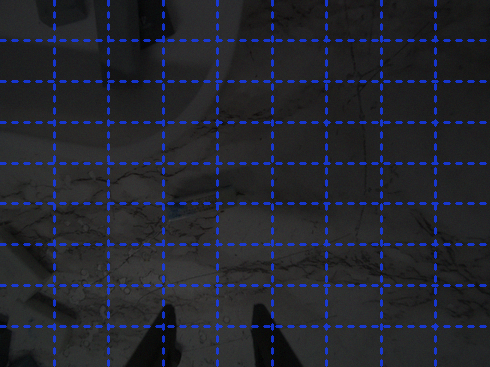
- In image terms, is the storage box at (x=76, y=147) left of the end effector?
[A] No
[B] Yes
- B
